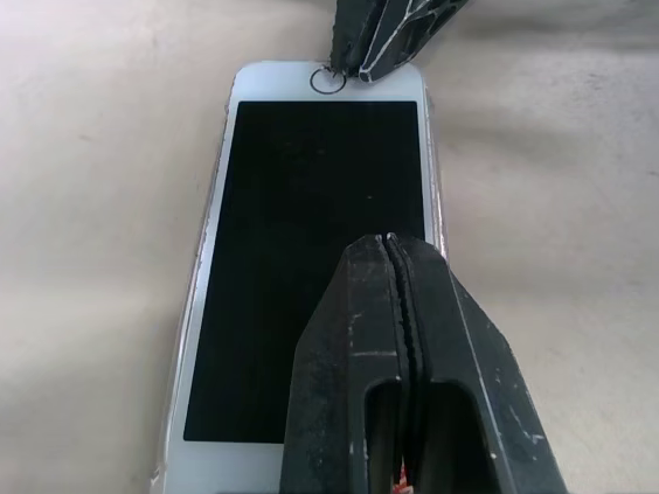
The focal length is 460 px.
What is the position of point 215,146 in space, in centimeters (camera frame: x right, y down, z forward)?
(-3.5, -3.1, 14.2)

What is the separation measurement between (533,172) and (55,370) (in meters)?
0.14

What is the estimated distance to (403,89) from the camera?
0.433 ft

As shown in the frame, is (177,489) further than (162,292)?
No

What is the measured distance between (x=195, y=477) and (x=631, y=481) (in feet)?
0.30

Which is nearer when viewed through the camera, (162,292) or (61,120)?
(162,292)

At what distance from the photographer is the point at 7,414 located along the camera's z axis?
0.11 meters

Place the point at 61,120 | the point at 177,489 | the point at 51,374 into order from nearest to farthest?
the point at 177,489 → the point at 51,374 → the point at 61,120

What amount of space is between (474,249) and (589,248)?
0.03 m

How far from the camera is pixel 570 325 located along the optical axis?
0.11 meters

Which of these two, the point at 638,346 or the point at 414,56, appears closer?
the point at 638,346

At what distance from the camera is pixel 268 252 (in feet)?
0.38

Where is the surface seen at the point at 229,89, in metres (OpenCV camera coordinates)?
(-0.033, -0.052, 0.152)

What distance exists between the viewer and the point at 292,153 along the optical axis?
123 mm

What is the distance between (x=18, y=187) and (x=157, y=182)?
0.04 m

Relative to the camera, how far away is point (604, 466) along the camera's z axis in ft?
0.32

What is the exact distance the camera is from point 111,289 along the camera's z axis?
0.12m

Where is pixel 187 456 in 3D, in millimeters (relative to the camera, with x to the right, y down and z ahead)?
(-30, 44, 98)

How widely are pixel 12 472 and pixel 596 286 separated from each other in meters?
0.15

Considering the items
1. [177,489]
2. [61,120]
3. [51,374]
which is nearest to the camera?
[177,489]

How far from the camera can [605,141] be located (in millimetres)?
132

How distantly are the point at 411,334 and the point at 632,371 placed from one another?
0.245 ft

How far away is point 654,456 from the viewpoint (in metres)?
0.10
